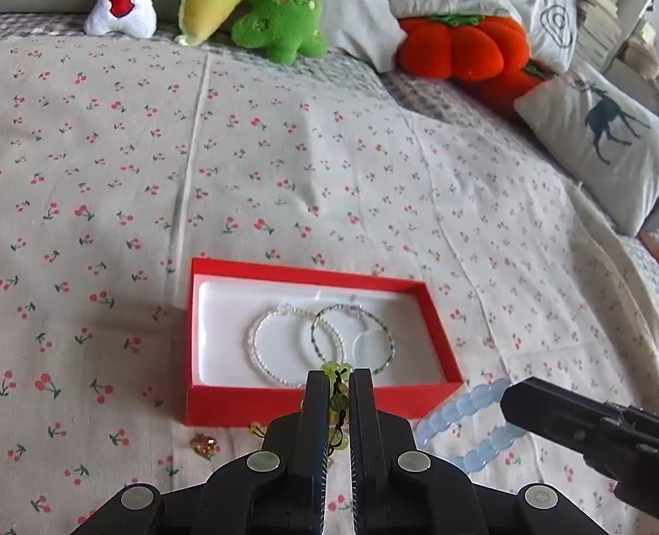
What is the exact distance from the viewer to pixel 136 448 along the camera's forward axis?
0.669ft

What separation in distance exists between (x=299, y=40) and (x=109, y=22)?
12.18 inches

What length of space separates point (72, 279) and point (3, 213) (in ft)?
0.33

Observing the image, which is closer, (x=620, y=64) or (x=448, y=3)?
(x=448, y=3)

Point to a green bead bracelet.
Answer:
[336,398]

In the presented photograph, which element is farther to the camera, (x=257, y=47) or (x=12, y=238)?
(x=257, y=47)

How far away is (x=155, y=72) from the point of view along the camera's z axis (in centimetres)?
40.0

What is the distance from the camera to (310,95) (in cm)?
48.4

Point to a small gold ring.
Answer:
(204, 444)

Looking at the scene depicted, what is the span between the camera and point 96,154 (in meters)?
0.34

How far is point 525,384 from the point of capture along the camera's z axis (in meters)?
0.15

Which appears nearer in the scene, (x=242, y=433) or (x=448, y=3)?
(x=242, y=433)

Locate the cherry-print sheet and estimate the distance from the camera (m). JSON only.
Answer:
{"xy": [67, 231], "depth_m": 0.276}

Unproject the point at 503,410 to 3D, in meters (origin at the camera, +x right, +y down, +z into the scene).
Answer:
(0.074, 0.061, 0.154)

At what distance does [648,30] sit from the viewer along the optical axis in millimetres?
1021

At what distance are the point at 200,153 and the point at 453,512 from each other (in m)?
0.40

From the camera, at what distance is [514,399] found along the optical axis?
152mm

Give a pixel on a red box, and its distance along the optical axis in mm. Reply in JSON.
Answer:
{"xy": [231, 404], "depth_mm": 216}

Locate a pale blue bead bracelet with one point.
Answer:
[467,422]

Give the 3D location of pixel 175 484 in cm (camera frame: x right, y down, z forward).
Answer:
(-9.2, 12.8, 20.3)

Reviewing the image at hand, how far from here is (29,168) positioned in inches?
11.57

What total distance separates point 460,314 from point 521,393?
241 mm
